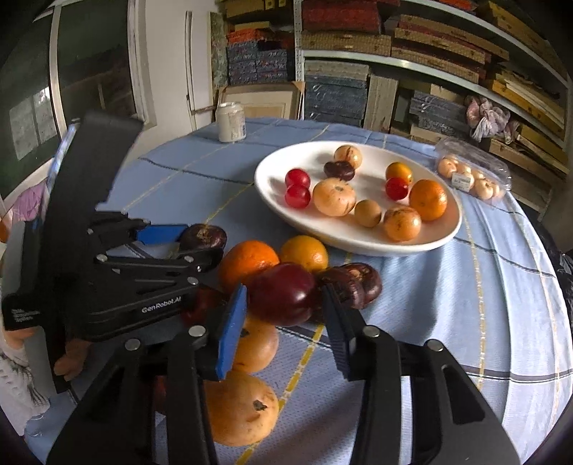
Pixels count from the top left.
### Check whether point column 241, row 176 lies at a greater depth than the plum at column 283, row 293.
Yes.

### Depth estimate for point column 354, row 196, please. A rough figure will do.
21 cm.

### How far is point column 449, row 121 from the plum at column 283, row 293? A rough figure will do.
138 cm.

